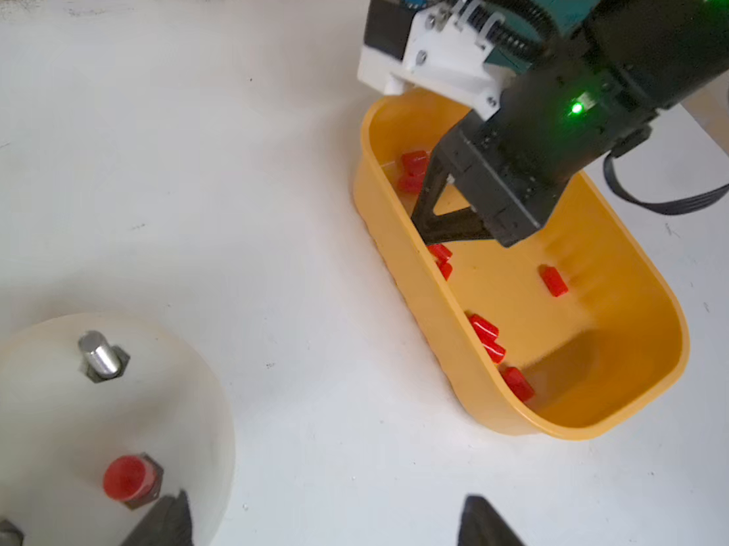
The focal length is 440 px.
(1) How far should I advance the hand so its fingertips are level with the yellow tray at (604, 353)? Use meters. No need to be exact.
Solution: About 0.20 meters along the axis.
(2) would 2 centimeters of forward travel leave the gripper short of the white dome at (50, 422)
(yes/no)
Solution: Yes.
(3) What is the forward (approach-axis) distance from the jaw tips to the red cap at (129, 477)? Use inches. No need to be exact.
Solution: 1 inch forward.
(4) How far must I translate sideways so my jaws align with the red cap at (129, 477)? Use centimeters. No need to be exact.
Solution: It comes to 6 centimeters to the left.
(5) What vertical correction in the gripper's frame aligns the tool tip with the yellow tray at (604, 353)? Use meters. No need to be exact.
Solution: Move 0.11 meters down.
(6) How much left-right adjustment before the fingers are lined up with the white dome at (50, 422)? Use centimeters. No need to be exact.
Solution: Approximately 9 centimeters to the left.
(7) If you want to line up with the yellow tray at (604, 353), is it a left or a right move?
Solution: Should be right.
